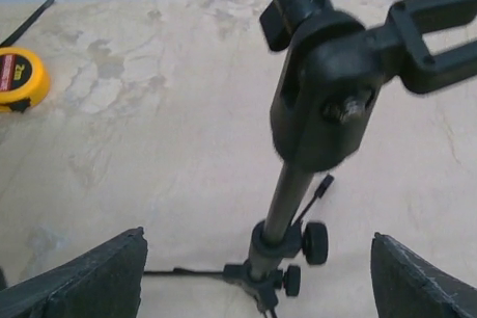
Measured left/right from the fingertips, the yellow tape measure located at (11, 78) sits 22.2cm to the left.
